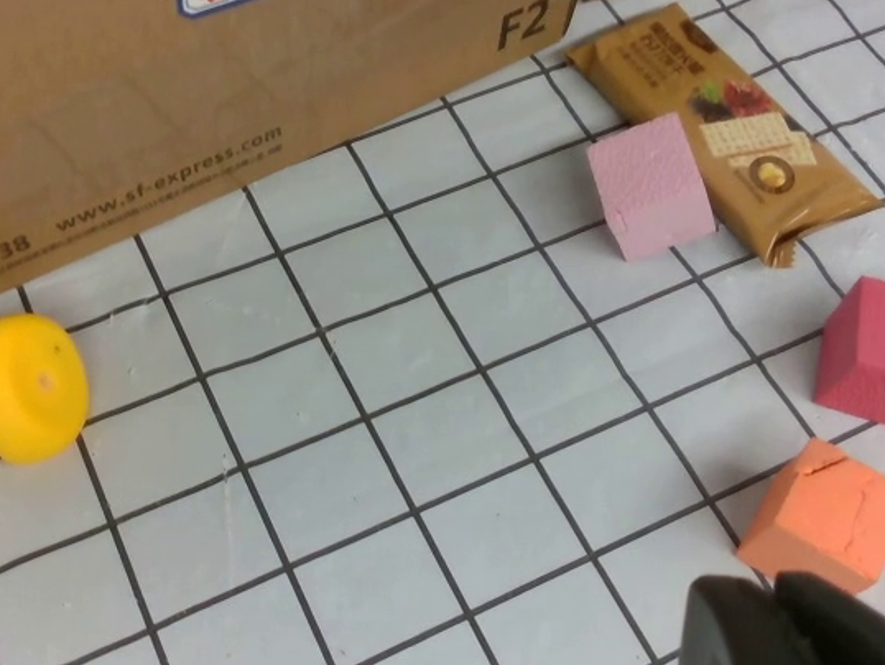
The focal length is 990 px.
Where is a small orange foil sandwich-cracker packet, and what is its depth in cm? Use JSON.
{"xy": [778, 186], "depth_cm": 39.7}
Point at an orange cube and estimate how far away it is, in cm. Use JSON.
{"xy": [829, 519], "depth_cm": 31.3}
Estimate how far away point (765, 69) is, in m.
0.449
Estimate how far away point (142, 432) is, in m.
0.358
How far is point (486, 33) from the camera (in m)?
0.412
